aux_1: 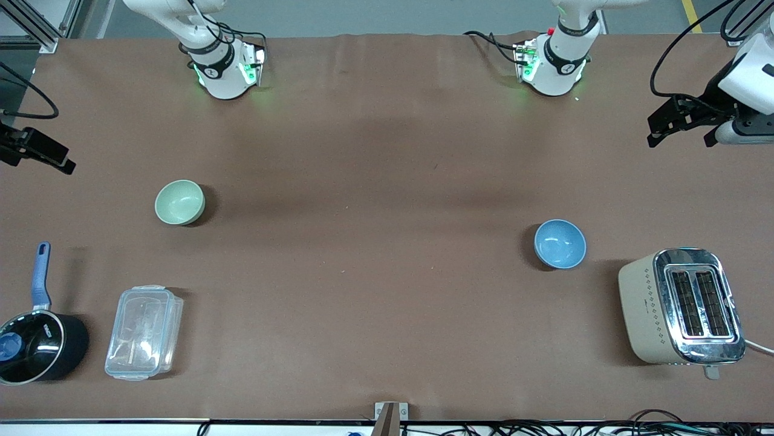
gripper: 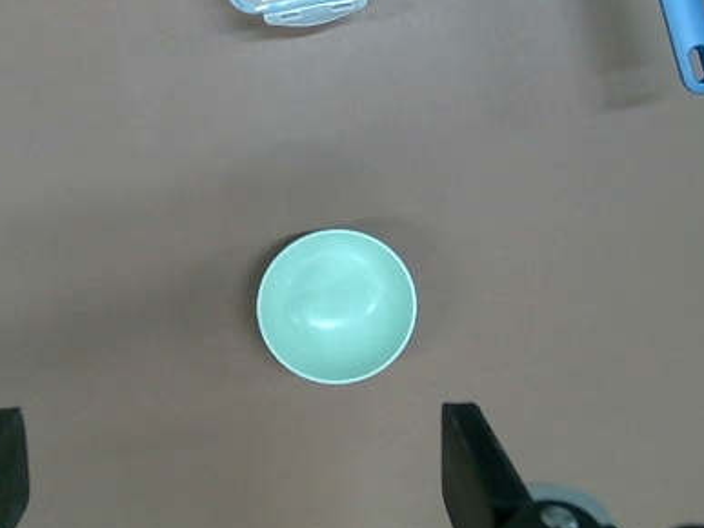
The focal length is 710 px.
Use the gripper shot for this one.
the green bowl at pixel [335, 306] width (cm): 13.8
